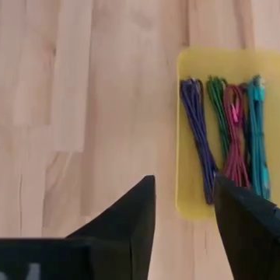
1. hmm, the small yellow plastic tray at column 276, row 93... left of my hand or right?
Hmm, right.
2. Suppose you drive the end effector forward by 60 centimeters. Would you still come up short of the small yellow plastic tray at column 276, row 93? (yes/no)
No
